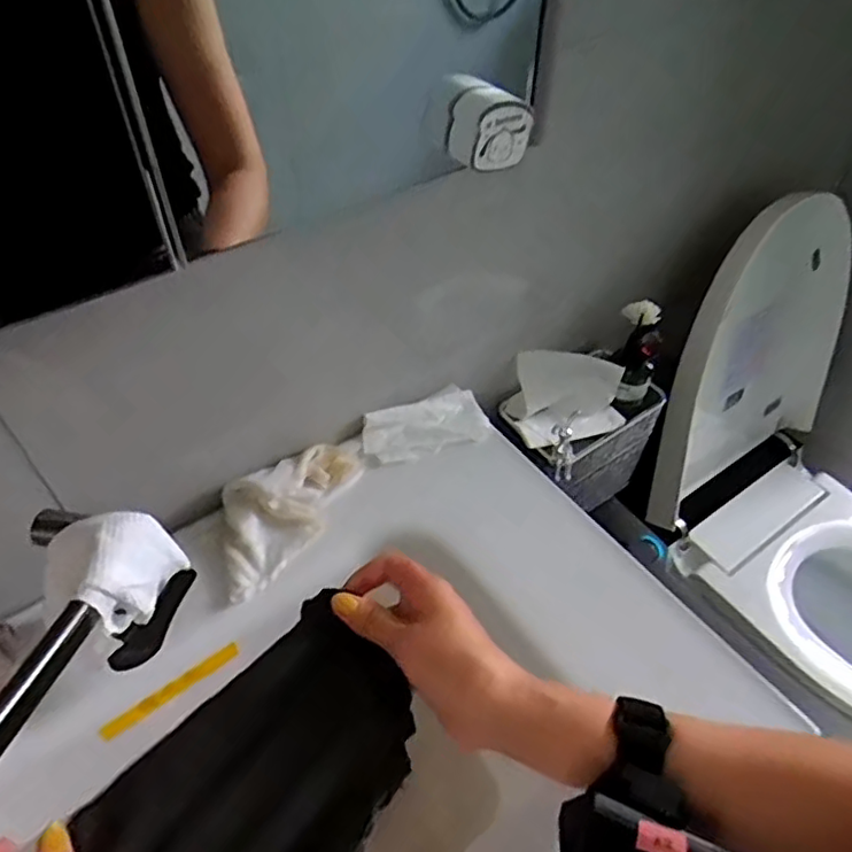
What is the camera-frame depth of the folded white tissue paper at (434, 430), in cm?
72.3
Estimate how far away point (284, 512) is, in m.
0.618
